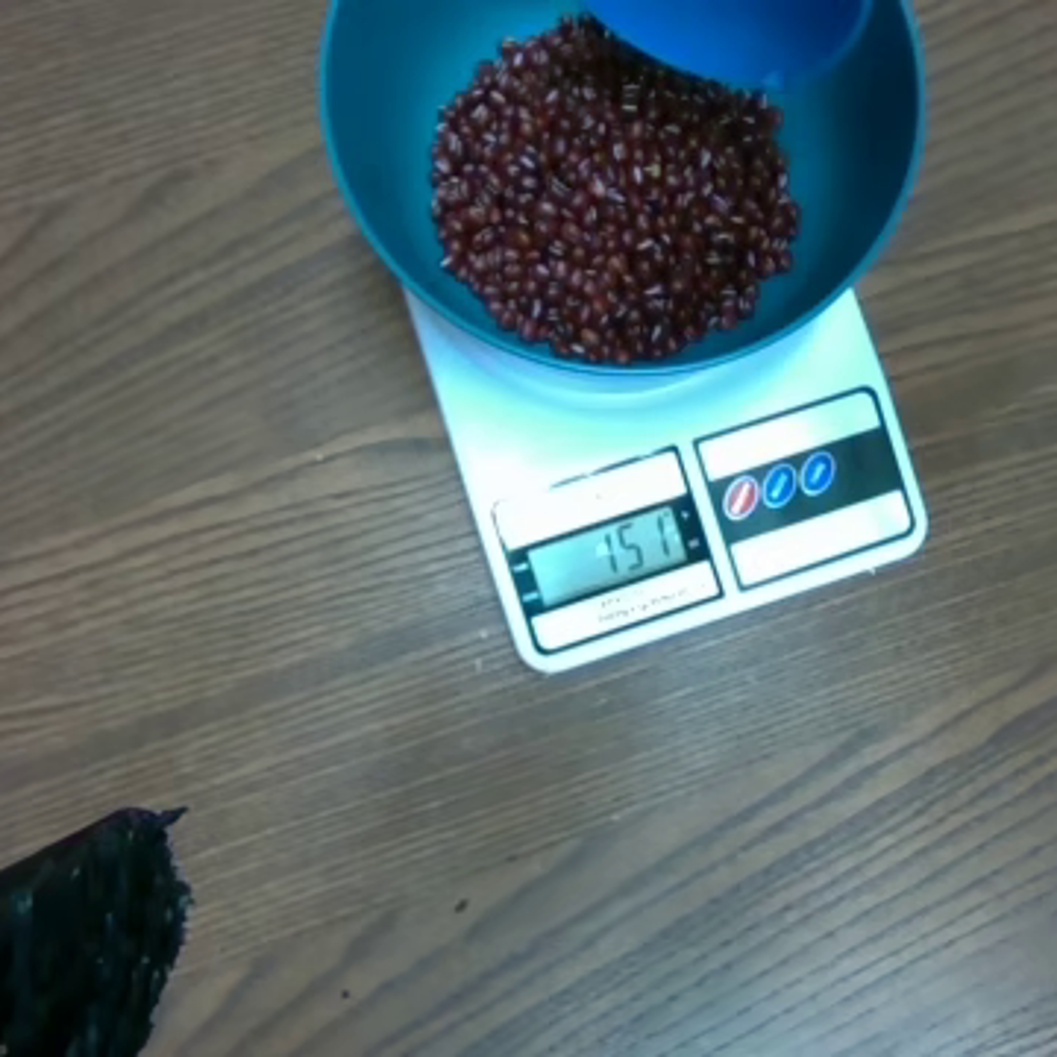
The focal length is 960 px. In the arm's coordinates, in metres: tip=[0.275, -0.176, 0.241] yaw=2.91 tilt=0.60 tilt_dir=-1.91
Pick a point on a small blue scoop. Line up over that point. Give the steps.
Small blue scoop: pixel (744, 42)
Spot straight below the gripper: (592, 724)
Error right in the image: about 0.041 m
Error up in the image: about 0.206 m
Image right, in the arm's axes = (cos(yaw), sin(yaw)) = (cos(2.91), sin(2.91)) = (-0.973, 0.230)
Image up, in the arm's axes = (-sin(yaw), cos(yaw)) = (-0.230, -0.973)
Move = error right * image right + error up * image up = 0.041 * (-0.973, 0.230) + 0.206 * (-0.230, -0.973) = (-0.087, -0.191) m
Goal = tip + move = (0.275, -0.176) + (-0.087, -0.191) = (0.188, -0.367) m
Distance to move = sqrt((-0.087)^2 + (-0.191)^2) = 0.210 m
Already lined up (within 0.02 m)? 0.210 >= 0.02, so no
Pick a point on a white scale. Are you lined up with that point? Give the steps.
White scale: pixel (691, 494)
Spot straight below the gripper: (592, 724)
Error right in the image: about 0.033 m
Error up in the image: about 0.081 m
Image right, in the arm's axes = (cos(yaw), sin(yaw)) = (cos(2.91), sin(2.91)) = (-0.973, 0.230)
Image up, in the arm's axes = (-sin(yaw), cos(yaw)) = (-0.230, -0.973)
Move = error right * image right + error up * image up = 0.033 * (-0.973, 0.230) + 0.081 * (-0.230, -0.973) = (-0.051, -0.071) m
Goal = tip + move = (0.275, -0.176) + (-0.051, -0.071) = (0.224, -0.247) m
Distance to move = sqrt((-0.051)^2 + (-0.071)^2) = 0.087 m
Lined up (within 0.02 m)? 0.087 >= 0.02, so no
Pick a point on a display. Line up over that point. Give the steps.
Display: pixel (626, 547)
Spot straight below the gripper: (592, 724)
Error right in the image: about 0.011 m
Error up in the image: about 0.062 m
Image right, in the arm's axes = (cos(yaw), sin(yaw)) = (cos(2.91), sin(2.91)) = (-0.973, 0.230)
Image up, in the arm's axes = (-sin(yaw), cos(yaw)) = (-0.230, -0.973)
Move = error right * image right + error up * image up = 0.011 * (-0.973, 0.230) + 0.062 * (-0.230, -0.973) = (-0.025, -0.058) m
Goal = tip + move = (0.275, -0.176) + (-0.025, -0.058) = (0.250, -0.234) m
Distance to move = sqrt((-0.025)^2 + (-0.058)^2) = 0.063 m
Already lined up (within 0.02 m)? 0.063 >= 0.02, so no
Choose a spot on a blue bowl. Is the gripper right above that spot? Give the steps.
Blue bowl: pixel (403, 45)
Spot straight below the gripper: (592, 724)
Error right in the image: about -0.063 m
Error up in the image: about 0.209 m
Image right, in the arm's axes = (cos(yaw), sin(yaw)) = (cos(2.91), sin(2.91)) = (-0.973, 0.230)
Image up, in the arm's axes = (-sin(yaw), cos(yaw)) = (-0.230, -0.973)
Move = error right * image right + error up * image up = -0.063 * (-0.973, 0.230) + 0.209 * (-0.230, -0.973) = (0.013, -0.218) m
Goal = tip + move = (0.275, -0.176) + (0.013, -0.218) = (0.288, -0.394) m
Distance to move = sqrt(0.013^2 + (-0.218)^2) = 0.218 m
Lined up (within 0.02 m)? 0.218 >= 0.02, so no
